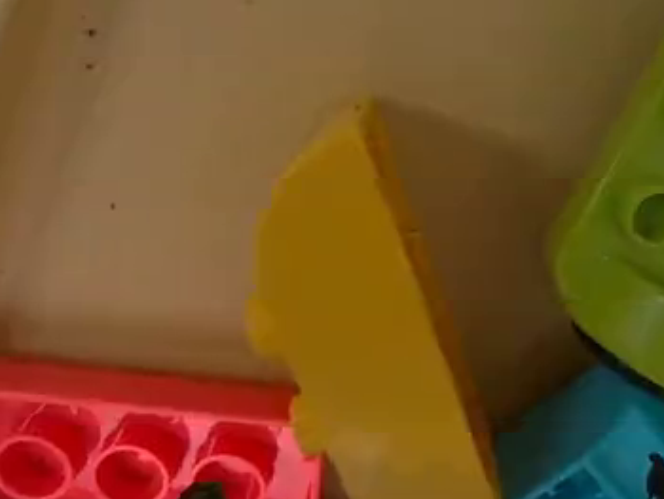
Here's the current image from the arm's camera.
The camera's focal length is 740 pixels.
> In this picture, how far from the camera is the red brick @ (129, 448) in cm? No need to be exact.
13 cm
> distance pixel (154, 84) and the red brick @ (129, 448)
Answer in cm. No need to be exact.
6 cm
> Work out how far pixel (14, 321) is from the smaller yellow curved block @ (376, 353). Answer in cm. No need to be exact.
7 cm
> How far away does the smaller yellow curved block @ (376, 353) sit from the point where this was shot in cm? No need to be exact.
10 cm
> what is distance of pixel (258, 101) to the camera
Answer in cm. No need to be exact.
12 cm
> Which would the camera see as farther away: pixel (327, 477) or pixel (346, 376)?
pixel (327, 477)
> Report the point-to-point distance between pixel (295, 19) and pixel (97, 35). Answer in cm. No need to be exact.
3 cm
